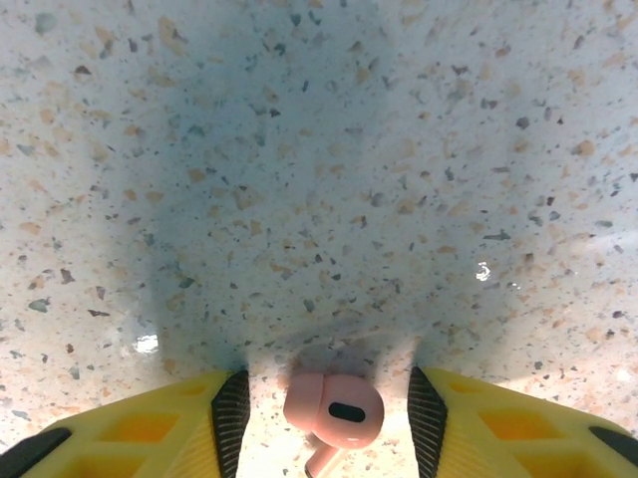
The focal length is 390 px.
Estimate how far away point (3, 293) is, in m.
0.080
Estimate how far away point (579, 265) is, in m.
0.084
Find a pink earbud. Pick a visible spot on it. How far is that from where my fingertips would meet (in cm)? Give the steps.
Where the fingertips would meet: pixel (326, 387), depth ≈ 9.3 cm
Pink earbud: pixel (337, 407), depth ≈ 8.5 cm
Ahead = object depth - fingertip depth = 8.5 - 9.3 = -0.8 cm
Right of the fingertips ≈ 0.2 cm
Down from the fingertips ≈ 0.1 cm
Straight-line distance = sqrt(ahead^2 + right^2 + down^2) = sqrt((-0.8)^2 + 0.2^2 + 0.1^2) = 0.8 cm
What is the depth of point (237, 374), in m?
0.087
